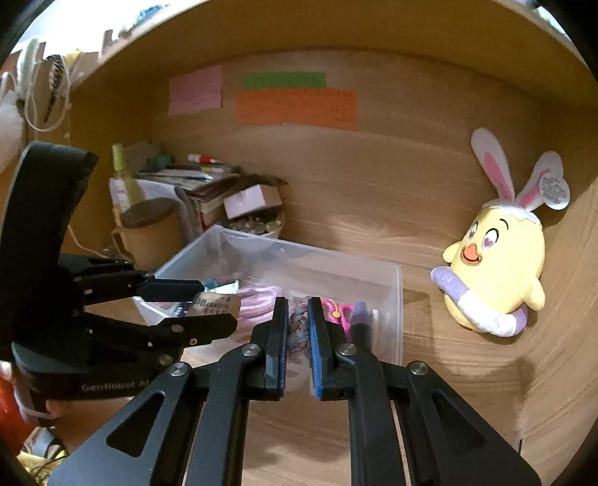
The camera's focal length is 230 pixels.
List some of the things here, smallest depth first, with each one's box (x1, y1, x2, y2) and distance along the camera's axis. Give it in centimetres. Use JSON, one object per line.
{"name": "pink cable bundle", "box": [237, 286, 282, 326], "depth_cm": 24.7}
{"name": "brown mug", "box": [111, 198, 185, 271], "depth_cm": 26.9}
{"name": "pink scissors", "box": [321, 298, 354, 335], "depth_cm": 27.5}
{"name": "orange sticky note", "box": [236, 88, 357, 131], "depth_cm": 30.0}
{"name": "green sticky note", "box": [242, 71, 326, 90], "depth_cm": 30.3}
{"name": "clear plastic bin", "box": [134, 226, 403, 363], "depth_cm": 30.3}
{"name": "small pink box", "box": [224, 185, 282, 219], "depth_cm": 34.1}
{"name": "pink sticky note", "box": [169, 65, 222, 115], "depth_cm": 34.3}
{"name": "red and white marker", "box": [188, 154, 222, 164], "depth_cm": 40.3}

